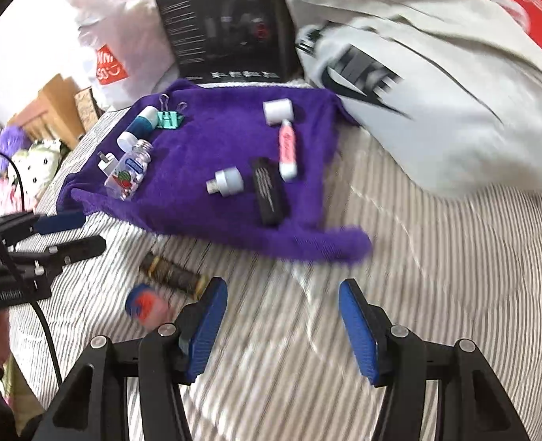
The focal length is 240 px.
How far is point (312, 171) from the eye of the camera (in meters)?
0.204

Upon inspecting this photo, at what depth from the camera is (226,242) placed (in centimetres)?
19.8

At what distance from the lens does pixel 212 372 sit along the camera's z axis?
0.162m

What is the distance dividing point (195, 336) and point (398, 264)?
17.5cm

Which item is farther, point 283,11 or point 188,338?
point 283,11

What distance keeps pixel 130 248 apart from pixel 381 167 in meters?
0.287

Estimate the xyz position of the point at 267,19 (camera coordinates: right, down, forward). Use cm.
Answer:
(-0.9, -28.6, 25.9)

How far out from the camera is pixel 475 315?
0.478 feet

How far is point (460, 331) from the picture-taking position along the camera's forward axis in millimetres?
143

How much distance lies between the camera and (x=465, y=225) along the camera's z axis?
18.9 centimetres

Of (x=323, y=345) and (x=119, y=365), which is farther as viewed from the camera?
(x=323, y=345)

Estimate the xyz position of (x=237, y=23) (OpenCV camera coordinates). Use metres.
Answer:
(-0.054, -0.294, 0.274)

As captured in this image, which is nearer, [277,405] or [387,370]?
[387,370]

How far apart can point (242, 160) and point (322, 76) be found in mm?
149

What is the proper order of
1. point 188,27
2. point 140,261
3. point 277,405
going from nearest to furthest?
point 277,405 → point 140,261 → point 188,27

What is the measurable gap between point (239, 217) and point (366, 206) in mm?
121

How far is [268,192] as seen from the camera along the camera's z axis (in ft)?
0.730

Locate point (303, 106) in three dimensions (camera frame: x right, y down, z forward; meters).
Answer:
(0.039, -0.142, 0.277)

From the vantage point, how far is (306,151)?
25.5 centimetres

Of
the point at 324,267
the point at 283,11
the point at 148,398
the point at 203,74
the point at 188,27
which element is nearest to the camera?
the point at 148,398

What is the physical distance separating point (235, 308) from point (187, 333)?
0.118 metres

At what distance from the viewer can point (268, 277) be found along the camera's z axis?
0.198m
